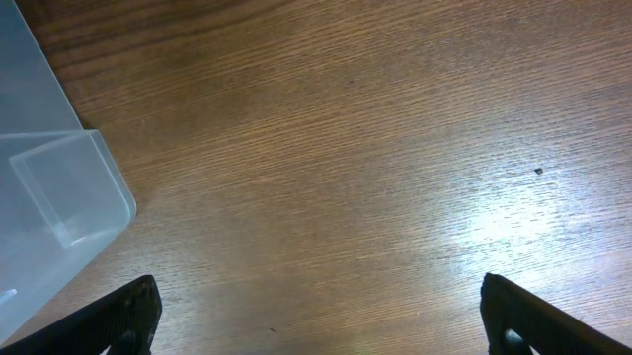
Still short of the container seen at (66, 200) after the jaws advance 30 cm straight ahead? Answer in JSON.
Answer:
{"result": false}
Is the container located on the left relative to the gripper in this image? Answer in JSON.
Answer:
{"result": true}
